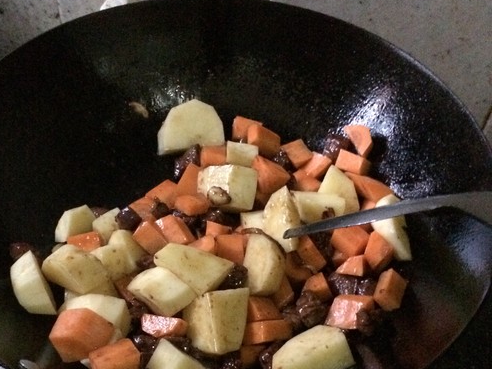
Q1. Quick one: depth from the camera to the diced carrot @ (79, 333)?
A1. 0.494 m

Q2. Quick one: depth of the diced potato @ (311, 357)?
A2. 0.496 m

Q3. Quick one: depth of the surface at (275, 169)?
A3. 0.587 m

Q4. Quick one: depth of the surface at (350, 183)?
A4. 0.572 m

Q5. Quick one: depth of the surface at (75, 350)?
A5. 0.499 m

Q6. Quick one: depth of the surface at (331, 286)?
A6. 0.553 m

